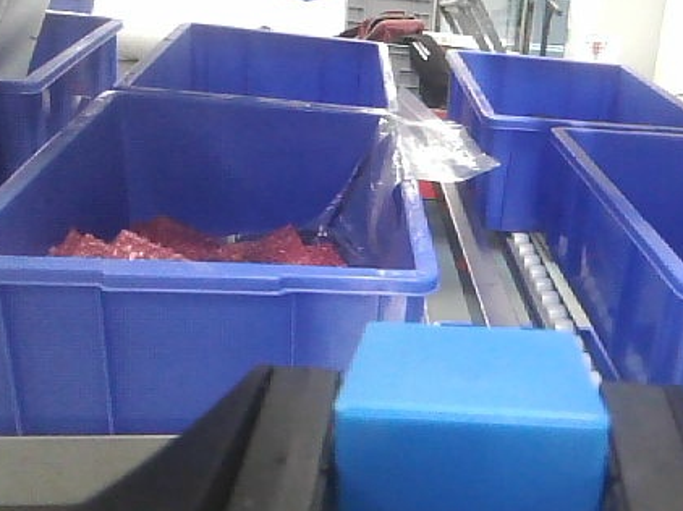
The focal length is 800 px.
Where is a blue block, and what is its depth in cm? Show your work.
Location: (473, 430)
Edge pixels: (338, 481), (600, 494)
Span in pixels = sqrt((600 - 338)^2 + (494 - 481)^2) = 262 px
Real span: about 3.3 cm
Distance from the camera = focal length * real span / span in pixels = 800 * 3.3 / 262 = 10.1 cm
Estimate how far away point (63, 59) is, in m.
1.089
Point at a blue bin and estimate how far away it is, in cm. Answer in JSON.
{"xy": [91, 346], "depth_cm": 60.2}
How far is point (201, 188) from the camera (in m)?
1.036
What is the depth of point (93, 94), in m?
1.249
